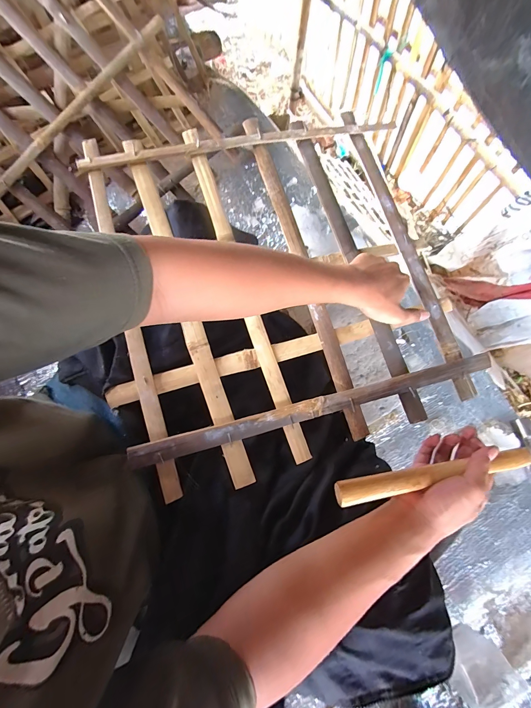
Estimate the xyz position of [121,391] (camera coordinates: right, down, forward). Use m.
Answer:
(-0.186, 0.048, 0.399)

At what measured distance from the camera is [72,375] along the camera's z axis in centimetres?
43.9

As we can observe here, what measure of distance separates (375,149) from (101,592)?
5.971 ft

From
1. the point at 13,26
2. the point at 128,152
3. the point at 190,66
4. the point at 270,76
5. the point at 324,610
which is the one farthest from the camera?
the point at 270,76

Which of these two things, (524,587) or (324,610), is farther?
(524,587)

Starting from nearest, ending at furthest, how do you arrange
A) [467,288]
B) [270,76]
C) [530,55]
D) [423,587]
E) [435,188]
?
1. [423,587]
2. [530,55]
3. [467,288]
4. [435,188]
5. [270,76]

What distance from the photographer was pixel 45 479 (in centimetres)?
29.1

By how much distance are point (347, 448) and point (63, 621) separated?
0.340 metres

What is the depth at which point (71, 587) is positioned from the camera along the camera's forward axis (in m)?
0.248

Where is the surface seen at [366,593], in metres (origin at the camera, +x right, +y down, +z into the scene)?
(0.102, 0.241, 0.311)

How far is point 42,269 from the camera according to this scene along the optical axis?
196mm

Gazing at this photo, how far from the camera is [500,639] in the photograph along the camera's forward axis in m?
0.482

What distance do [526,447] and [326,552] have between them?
0.271m

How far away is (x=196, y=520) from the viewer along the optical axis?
39.0cm

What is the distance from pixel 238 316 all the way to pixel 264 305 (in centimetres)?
3.2

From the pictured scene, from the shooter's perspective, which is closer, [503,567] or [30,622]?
[30,622]

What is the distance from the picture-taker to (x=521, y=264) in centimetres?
92.6

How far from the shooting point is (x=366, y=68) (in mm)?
1358

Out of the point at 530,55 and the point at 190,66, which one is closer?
the point at 530,55

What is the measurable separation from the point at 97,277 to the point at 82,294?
0.017m

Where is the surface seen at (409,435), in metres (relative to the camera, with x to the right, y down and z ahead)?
(0.274, 0.154, 0.587)

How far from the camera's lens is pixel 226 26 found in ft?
6.052

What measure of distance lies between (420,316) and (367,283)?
11.6 cm
